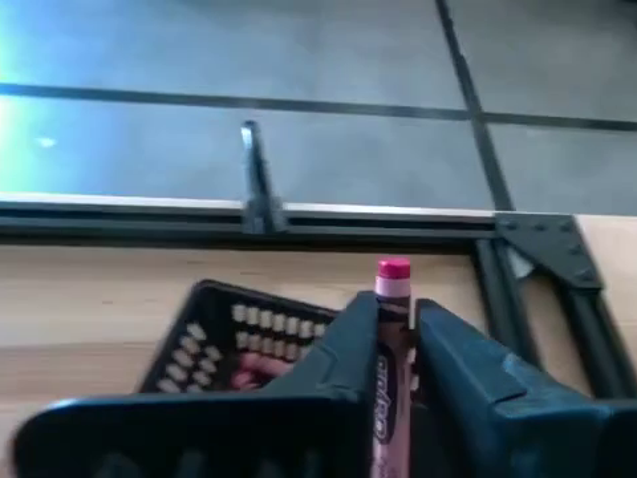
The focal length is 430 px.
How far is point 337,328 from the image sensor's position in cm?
8.3

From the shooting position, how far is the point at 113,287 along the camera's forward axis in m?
0.279

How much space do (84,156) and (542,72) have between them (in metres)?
2.162

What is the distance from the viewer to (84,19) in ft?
7.010

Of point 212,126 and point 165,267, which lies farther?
point 212,126

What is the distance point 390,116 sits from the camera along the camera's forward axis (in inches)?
72.45

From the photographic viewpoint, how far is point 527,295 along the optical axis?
274mm

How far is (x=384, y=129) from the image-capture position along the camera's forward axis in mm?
1787

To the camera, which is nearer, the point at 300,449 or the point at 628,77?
the point at 300,449

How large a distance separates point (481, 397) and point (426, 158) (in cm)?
171.6

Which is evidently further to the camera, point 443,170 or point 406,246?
point 443,170

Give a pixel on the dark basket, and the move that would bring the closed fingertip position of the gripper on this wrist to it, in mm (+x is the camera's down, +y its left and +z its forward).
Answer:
[230, 343], offset (38, 69, 133)

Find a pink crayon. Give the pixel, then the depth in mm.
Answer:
(392, 325), 99 mm

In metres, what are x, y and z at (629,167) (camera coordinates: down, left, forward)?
(-0.312, -1.358, 1.740)

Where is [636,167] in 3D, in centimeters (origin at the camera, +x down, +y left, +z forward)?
(-31.3, -139.3, 174.4)

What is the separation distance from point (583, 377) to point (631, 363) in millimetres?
28

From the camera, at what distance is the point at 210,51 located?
205.7 centimetres

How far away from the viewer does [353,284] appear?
11.19 inches

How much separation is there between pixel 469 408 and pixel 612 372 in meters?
0.228
